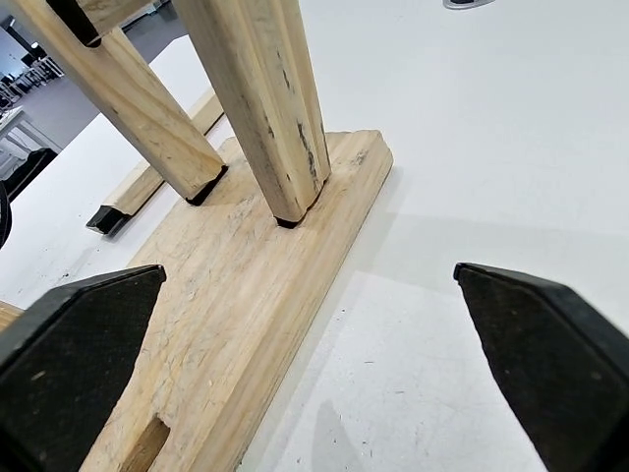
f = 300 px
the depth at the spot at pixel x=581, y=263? It's roughly 11.2 centimeters from the lens.
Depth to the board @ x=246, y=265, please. 15.3 centimeters or so.
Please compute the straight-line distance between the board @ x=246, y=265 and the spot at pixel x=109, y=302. Estimated: 8.1 centimeters.
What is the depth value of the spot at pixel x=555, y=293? Looks like 6.2 centimeters.
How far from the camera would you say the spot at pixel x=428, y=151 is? Looks like 17.5 centimeters.
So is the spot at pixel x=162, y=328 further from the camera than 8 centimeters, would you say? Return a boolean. True
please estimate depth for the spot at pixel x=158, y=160 That's 19.1 centimeters.
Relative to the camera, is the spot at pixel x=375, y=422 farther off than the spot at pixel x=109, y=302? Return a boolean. True
